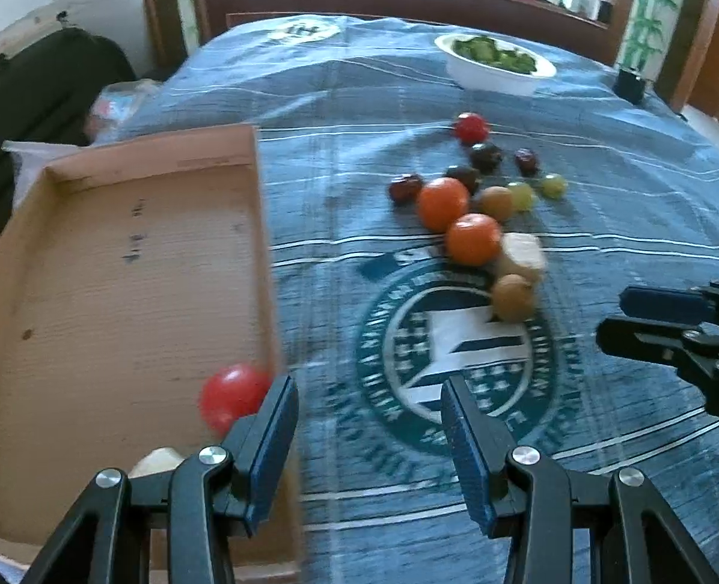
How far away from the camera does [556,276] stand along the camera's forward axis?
0.744ft

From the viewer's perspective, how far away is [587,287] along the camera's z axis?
22.2 centimetres

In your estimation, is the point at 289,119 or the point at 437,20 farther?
the point at 437,20

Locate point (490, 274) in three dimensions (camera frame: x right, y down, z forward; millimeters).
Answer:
(84, -11, 227)

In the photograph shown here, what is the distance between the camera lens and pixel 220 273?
21.9 cm

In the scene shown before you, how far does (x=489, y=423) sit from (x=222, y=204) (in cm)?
23.7

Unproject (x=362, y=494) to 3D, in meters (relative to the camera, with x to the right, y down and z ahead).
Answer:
(0.001, 0.092, 0.151)

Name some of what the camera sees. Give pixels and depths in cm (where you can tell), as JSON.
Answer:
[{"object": "red tomato", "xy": [232, 396], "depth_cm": 14.6}, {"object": "brown kiwi", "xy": [515, 297], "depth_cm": 19.3}, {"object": "dark wooden sideboard", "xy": [404, 0], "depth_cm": 69.1}, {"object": "shallow cardboard tray", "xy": [91, 267], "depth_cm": 21.0}, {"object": "black sofa", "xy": [43, 81]}]

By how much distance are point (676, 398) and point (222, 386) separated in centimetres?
26.7

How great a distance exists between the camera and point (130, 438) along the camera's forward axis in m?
0.150

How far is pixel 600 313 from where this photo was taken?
209 mm

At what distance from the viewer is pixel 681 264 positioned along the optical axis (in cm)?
23.7

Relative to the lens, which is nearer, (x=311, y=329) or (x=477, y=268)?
(x=311, y=329)

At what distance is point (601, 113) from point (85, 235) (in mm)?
587

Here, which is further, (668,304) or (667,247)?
(667,247)

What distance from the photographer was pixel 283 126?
1.078ft

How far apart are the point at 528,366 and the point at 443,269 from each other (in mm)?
79

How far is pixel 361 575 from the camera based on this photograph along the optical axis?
0.413 ft
